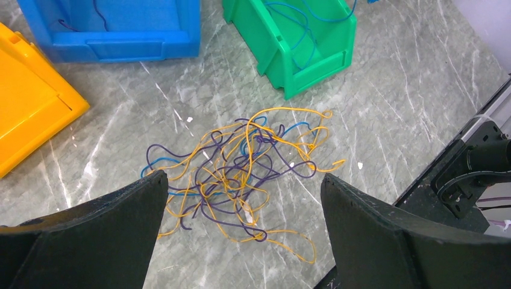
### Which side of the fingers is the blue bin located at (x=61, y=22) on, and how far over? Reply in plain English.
Measured sideways from the fingers, the position of the blue bin located at (x=61, y=22) is 19.5 centimetres left.

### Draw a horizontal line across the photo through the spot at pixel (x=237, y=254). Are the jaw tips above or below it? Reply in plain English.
In the photo, the jaw tips are above the spot at pixel (x=237, y=254).

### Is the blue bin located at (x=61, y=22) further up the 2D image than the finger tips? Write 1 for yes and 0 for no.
1.

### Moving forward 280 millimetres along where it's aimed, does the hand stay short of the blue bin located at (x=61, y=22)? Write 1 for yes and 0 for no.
0

